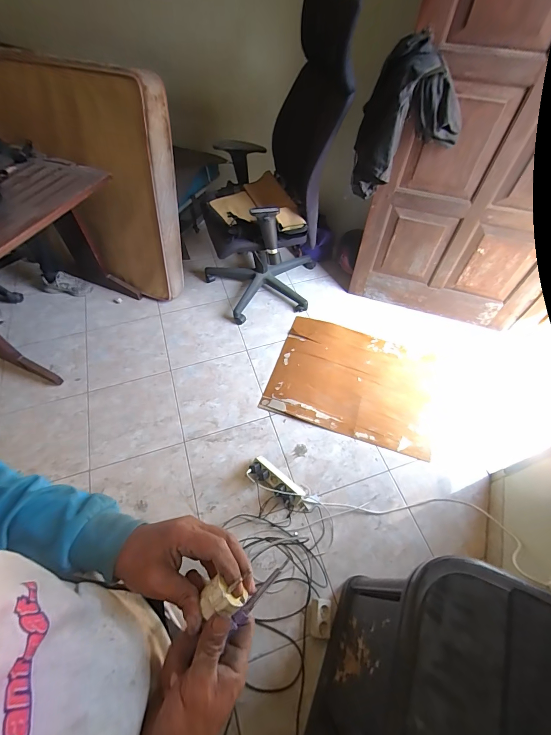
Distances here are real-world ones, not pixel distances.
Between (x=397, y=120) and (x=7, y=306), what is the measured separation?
2230mm

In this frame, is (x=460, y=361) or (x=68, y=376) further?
(x=460, y=361)

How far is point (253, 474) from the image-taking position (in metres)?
1.322

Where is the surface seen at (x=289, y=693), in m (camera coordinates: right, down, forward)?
(0.045, 1.017, 1.026)

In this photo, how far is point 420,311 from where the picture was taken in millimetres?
1903

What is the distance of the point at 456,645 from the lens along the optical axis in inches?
18.17

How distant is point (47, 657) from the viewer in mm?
239

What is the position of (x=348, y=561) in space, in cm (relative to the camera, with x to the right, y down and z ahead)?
(27.4, 72.7, 123.6)

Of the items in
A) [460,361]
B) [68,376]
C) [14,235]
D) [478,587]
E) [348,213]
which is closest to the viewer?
[478,587]

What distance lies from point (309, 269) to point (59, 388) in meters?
1.553

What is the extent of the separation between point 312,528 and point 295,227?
126.7cm

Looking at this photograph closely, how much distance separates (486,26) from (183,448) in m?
1.834

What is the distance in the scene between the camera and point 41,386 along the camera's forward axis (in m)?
1.620

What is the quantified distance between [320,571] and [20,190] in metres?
1.869

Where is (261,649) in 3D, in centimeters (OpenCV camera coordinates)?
(-4.8, 93.7, 109.2)

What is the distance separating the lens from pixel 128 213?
1.636 m

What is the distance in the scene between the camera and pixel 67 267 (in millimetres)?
1954

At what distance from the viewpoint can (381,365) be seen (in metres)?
1.684

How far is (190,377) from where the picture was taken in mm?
1654

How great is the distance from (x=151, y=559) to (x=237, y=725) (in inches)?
44.30

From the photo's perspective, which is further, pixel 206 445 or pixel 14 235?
pixel 206 445

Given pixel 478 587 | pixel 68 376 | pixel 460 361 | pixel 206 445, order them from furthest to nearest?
pixel 460 361
pixel 68 376
pixel 206 445
pixel 478 587

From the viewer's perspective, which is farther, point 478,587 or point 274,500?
point 274,500
